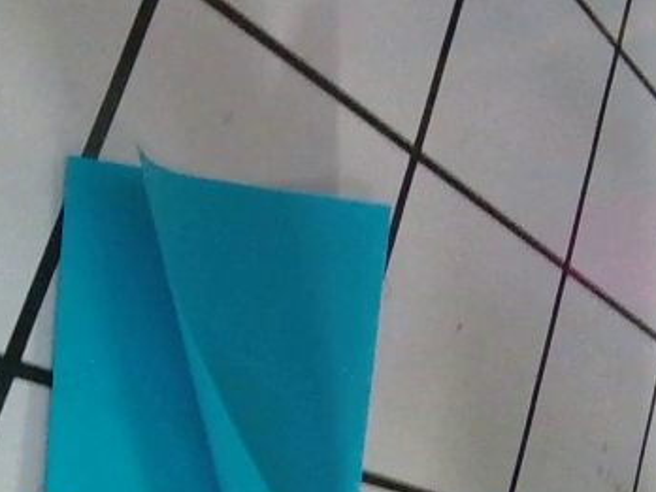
Distance (the surface at (140, 129), the sheet at (223, 421)) (centimetres)	7.4
proximity winner the sheet at (223, 421) vs the surface at (330, 138)	sheet at (223, 421)
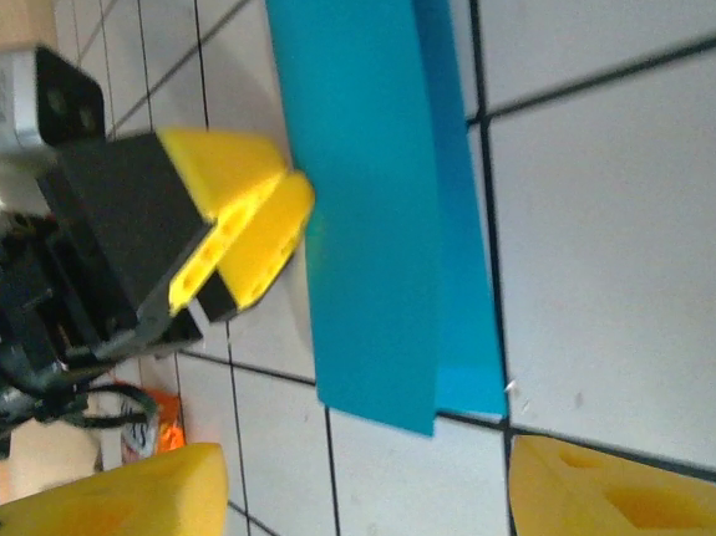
Distance (the surface at (187, 430), the paper at (369, 204)) (centimetres)	27.9
proximity winner the paper at (369, 204) vs the surface at (187, 430)	paper at (369, 204)
